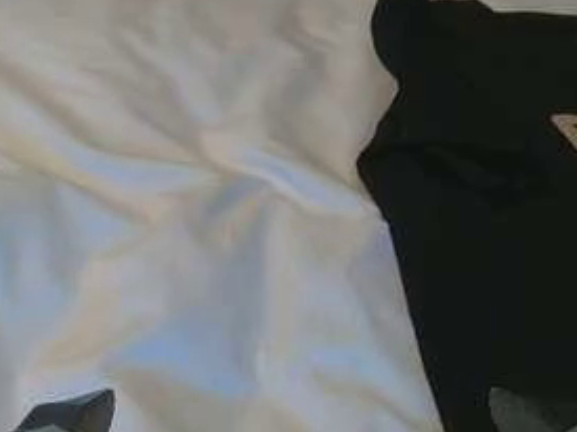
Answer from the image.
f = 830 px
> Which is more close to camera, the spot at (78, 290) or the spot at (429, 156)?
spot at (78, 290)
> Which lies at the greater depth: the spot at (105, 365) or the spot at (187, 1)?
spot at (187, 1)
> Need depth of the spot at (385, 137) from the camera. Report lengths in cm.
55.5
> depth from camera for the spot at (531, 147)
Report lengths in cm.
59.0
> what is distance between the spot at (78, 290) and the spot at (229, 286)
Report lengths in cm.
8.1
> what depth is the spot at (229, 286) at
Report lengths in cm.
43.4
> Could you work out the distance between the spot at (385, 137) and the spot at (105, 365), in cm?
25.9
